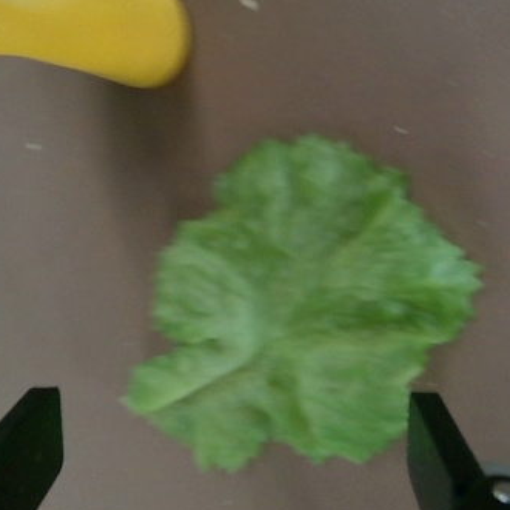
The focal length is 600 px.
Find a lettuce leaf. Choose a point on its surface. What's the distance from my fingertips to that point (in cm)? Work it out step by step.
Where the fingertips would meet: pixel (240, 404), depth ≈ 16.4 cm
Lettuce leaf: pixel (308, 296), depth ≈ 22.8 cm
Forward = object depth − fingertip depth = 22.8 − 16.4 = 6.4 cm
Right of the fingertips ≈ 2.2 cm
Down from the fingertips ≈ -1.8 cm
Straight-line distance = √(forward² + right² + down²) = √(6.4² + 2.2² + (-1.8)²) = 7.0 cm
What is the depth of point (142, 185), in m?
0.275
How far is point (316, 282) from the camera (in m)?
0.226
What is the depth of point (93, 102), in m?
0.286
